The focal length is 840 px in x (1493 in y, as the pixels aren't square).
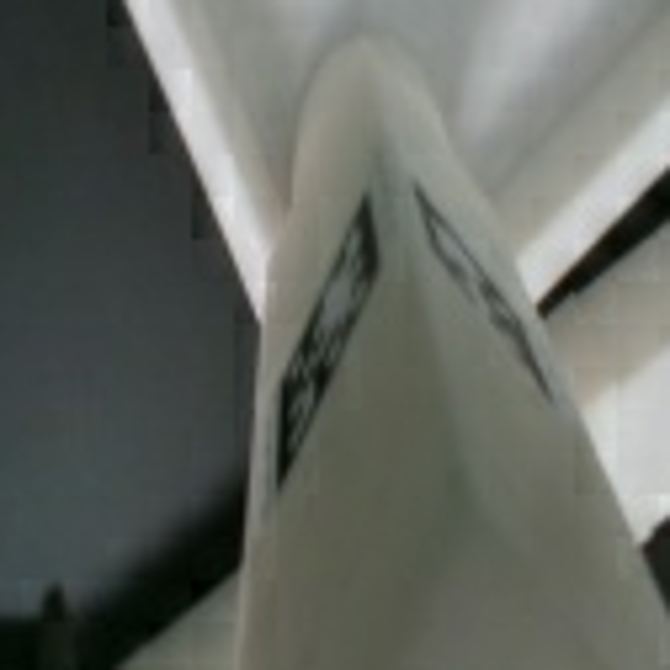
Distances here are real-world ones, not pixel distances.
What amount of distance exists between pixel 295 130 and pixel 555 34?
0.191 ft

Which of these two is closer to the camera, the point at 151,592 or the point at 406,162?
the point at 406,162

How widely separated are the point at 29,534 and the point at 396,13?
0.112 meters

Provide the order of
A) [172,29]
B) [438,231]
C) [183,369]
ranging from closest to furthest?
1. [438,231]
2. [172,29]
3. [183,369]

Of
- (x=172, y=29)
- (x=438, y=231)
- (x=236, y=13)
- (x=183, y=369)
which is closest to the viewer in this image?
(x=438, y=231)

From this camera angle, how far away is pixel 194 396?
19.9 centimetres

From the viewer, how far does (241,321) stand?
19.6cm

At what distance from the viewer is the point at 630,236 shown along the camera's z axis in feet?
0.623

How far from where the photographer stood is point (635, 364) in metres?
0.168

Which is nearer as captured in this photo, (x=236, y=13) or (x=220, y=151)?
(x=220, y=151)

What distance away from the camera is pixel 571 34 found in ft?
0.589

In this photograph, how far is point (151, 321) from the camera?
195mm

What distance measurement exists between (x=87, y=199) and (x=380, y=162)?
109 mm

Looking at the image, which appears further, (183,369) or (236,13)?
(183,369)

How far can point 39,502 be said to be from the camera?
0.205 metres

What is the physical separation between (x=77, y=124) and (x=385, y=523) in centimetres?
13.7

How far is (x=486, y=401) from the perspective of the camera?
0.237 feet

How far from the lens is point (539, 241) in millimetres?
166

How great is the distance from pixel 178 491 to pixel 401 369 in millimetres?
136

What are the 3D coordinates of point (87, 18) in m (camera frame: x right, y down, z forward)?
(-0.053, -0.038, 0.180)

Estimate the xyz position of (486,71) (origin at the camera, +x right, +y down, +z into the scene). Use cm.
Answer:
(3.3, -3.2, 18.1)

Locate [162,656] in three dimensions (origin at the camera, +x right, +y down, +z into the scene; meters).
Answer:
(-0.040, 0.042, 0.202)

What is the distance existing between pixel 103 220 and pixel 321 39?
5.4 cm
